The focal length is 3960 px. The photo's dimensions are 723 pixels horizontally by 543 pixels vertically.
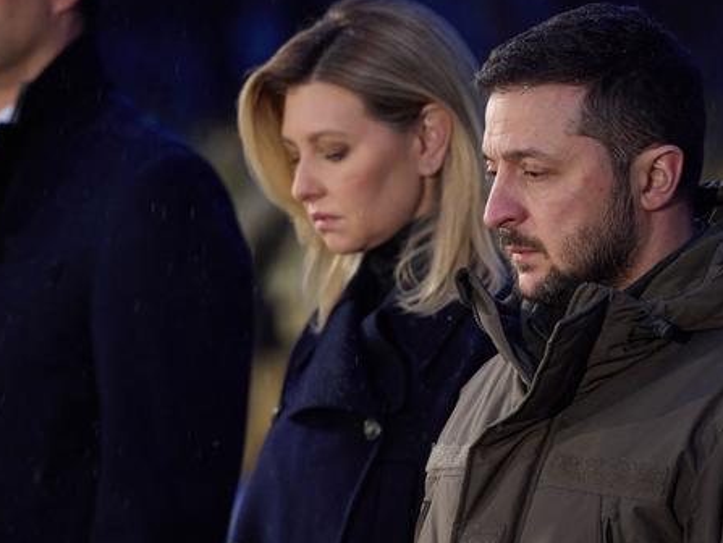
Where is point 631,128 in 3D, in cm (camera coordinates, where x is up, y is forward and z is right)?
(20, 557, 38)

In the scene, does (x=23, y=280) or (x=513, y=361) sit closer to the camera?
(x=513, y=361)

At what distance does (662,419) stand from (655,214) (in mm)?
502

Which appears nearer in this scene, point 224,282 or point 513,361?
point 513,361

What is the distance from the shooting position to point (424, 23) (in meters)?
7.58

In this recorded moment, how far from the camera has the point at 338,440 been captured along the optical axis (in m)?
7.12

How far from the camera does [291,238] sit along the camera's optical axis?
12.2 meters

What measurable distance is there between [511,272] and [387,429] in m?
0.48

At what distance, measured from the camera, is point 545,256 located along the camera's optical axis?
219 inches

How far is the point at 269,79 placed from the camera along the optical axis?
25.5ft

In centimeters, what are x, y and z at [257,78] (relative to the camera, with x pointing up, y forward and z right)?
(38, 785, -21)

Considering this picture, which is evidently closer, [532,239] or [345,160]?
[532,239]

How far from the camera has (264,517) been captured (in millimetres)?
7381

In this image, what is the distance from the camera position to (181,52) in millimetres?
12627

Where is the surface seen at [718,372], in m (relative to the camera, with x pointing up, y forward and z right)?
(-0.13, 5.13, 0.46)

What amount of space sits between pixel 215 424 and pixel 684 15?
2744 mm

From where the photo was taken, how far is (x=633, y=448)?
17.0ft

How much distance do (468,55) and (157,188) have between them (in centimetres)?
65

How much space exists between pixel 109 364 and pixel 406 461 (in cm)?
73

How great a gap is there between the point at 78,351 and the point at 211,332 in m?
0.25

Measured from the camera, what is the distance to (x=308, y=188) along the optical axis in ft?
24.1
